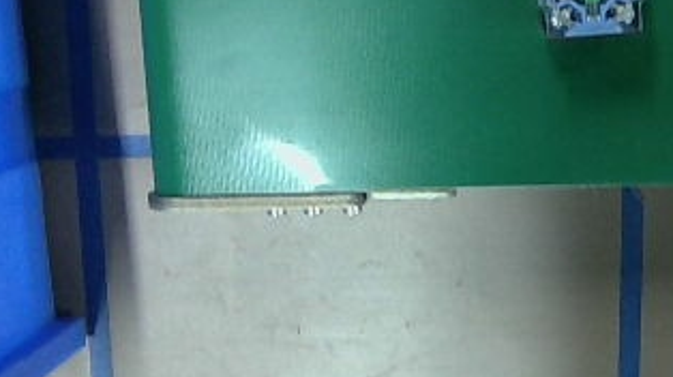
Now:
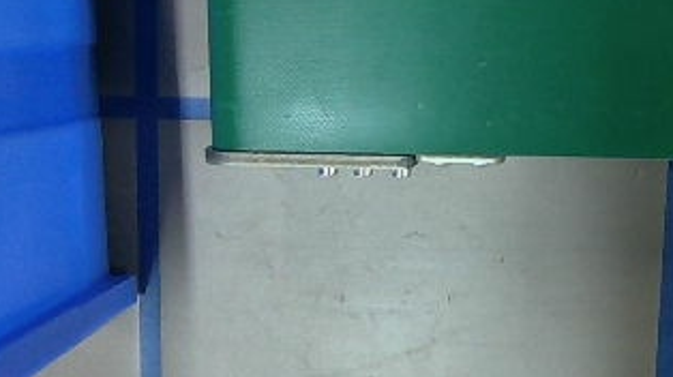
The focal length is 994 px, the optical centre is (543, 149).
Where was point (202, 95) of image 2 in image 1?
[143, 133]
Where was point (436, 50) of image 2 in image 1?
[381, 85]
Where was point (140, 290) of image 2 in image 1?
[89, 332]
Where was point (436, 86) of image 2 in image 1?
[382, 122]
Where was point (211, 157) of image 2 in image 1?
[154, 202]
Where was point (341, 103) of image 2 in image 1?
[286, 143]
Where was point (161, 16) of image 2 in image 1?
[97, 52]
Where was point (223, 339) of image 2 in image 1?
out of view
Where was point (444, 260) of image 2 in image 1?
[400, 287]
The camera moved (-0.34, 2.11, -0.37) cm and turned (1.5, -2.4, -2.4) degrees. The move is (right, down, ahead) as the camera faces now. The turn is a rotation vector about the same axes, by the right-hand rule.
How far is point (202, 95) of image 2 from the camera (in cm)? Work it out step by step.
Match in image 1: (143, 133)
Lens distortion: small
Without the rotation = (143, 133) rotated by (-1.5, 2.4, 2.4) degrees = (191, 143)
Disparity in y = 143 - 95 = 48 px
Pixels from centre = 143 - 149 = -6 px
Depth = (focal length * move down - pixels from centre * move ahead) / disparity = (994 * 2.11 - (-6) * (-0.37)) / 48 = (2097.34 - 2.22) / 48 = 2095.12 / 48 = 43.6 cm
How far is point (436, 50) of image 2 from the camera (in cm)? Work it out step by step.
Match in image 1: (381, 85)
Lens distortion: small
Without the rotation = (381, 85) rotated by (-1.5, 2.4, 2.4) degrees = (426, 106)
Disparity in y = 106 - 50 = 56 px
Pixels from centre = 106 - 149 = -43 px
Depth = (focal length * move down - pixels from centre * move ahead) / disparity = (994 * 2.11 - (-43) * (-0.37)) / 56 = (2097.34 - 15.91) / 56 = 2081.43 / 56 = 37.2 cm
